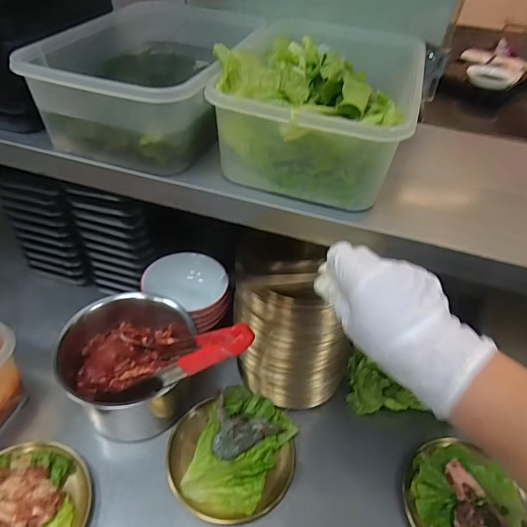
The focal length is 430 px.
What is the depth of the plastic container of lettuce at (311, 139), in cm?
52.0
